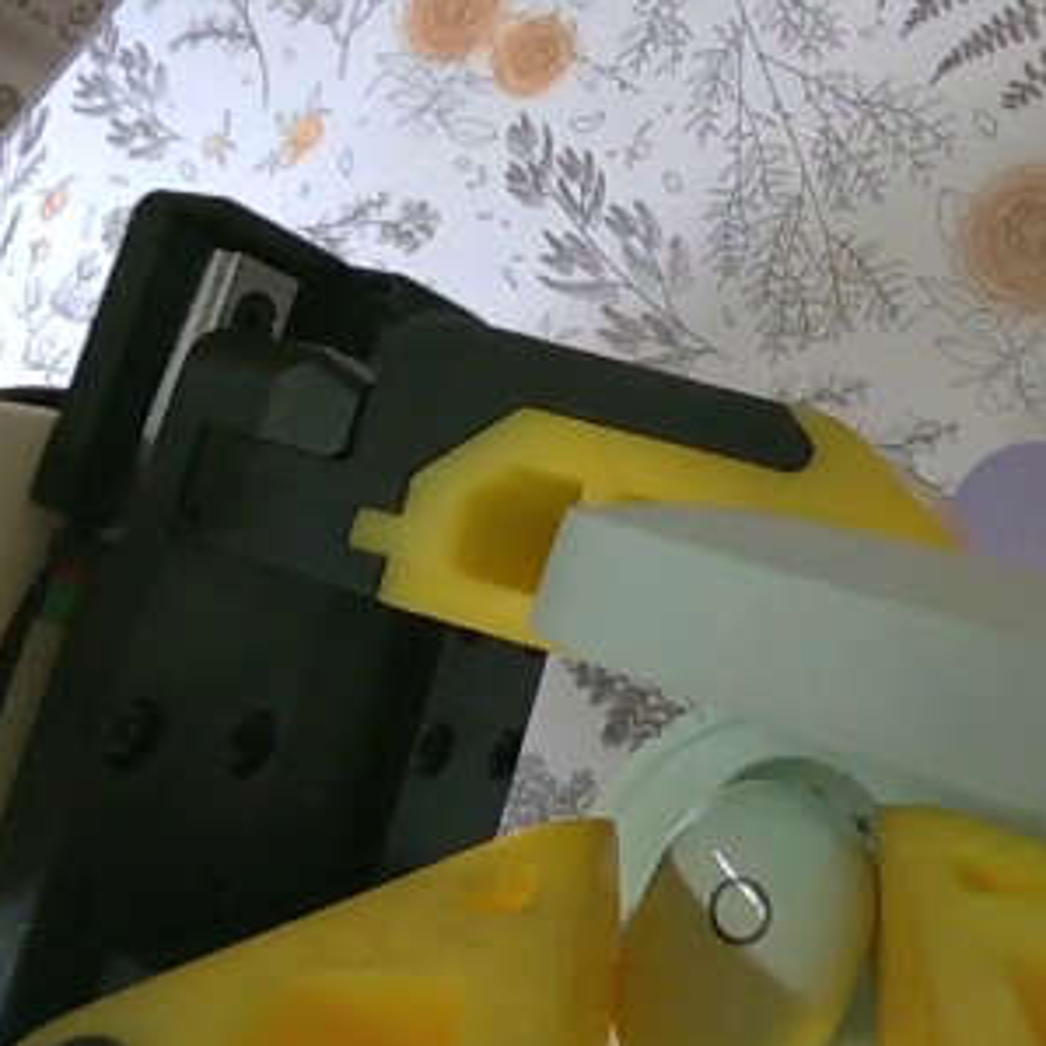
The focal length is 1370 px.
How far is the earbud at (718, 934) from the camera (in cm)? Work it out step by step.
True span ≈ 1.5 cm
Edges: (640, 895), (847, 999)
Apparent span = √((847 − 640)² + (999 − 895)²) = 232 px
Depth = focal length × true span / apparent span = 1370 × 1.5 / 232 = 8.9 cm
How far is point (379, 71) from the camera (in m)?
0.46
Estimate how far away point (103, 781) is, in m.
0.12
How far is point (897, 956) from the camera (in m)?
0.08
